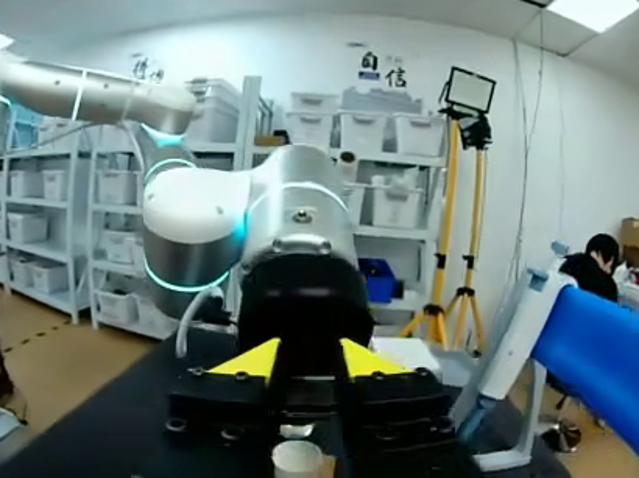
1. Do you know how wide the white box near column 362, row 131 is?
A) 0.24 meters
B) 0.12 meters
A
